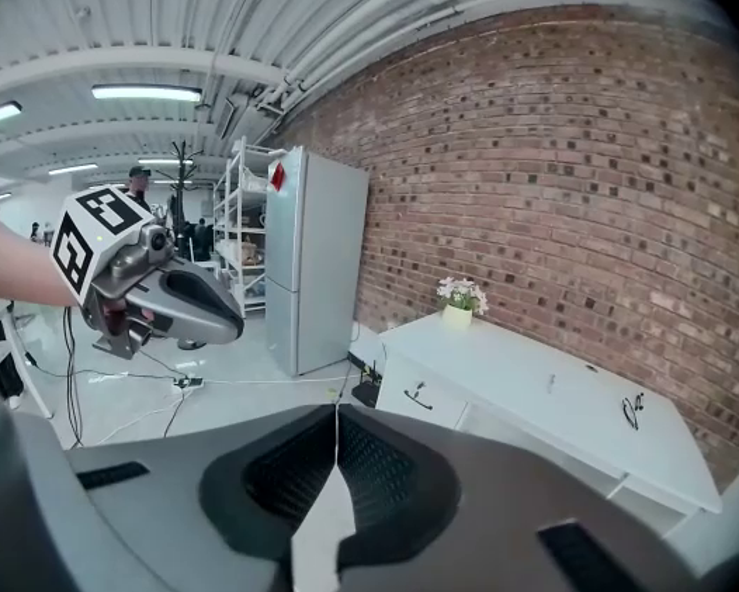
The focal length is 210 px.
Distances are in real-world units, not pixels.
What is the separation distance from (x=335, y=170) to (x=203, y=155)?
5.240m

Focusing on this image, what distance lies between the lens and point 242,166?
5.823ft

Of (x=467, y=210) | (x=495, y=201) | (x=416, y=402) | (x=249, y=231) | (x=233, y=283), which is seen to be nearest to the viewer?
(x=416, y=402)

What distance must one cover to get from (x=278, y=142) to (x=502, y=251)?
3.253 m

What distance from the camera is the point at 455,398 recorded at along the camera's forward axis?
1.986 feet

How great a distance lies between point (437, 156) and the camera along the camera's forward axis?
112.6cm

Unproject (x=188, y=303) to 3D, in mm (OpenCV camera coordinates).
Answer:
(-153, 5, 144)

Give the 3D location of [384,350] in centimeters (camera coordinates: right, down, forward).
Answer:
(11.6, 41.3, 158.4)

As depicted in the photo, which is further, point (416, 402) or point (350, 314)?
point (350, 314)

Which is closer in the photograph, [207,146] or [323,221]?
[323,221]

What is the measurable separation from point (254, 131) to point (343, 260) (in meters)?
2.937

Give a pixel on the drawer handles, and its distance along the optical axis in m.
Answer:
(415, 398), 0.719 m

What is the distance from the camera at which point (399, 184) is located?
1.343 meters

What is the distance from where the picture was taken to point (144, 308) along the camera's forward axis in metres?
0.111

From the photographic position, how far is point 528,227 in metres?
0.871

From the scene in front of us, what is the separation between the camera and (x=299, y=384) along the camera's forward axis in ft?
4.659

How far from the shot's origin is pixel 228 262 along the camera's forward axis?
267.2cm

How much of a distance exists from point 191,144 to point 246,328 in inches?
180.22
